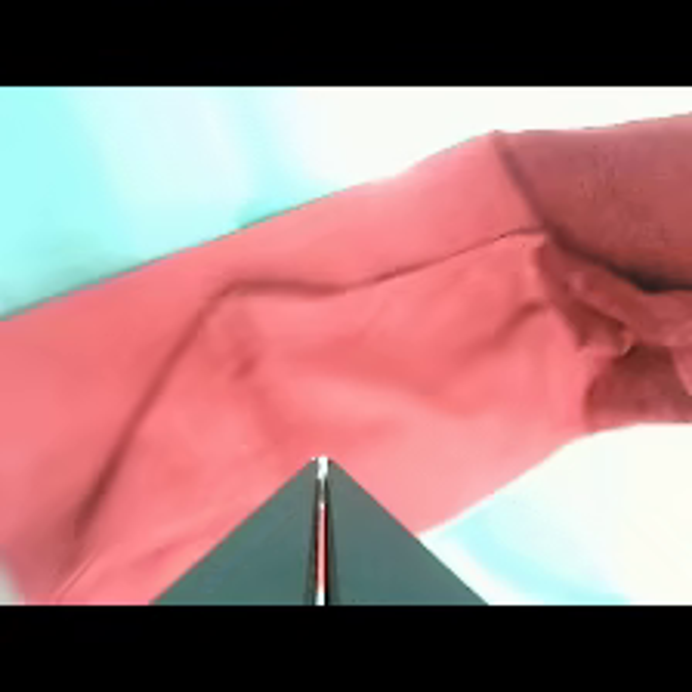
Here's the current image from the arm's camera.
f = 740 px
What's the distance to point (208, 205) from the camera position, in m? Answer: 0.280 m.
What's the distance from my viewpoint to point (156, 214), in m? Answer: 0.273 m.
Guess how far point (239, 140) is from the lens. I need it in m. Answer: 0.281 m.
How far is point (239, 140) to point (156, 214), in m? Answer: 0.043 m.
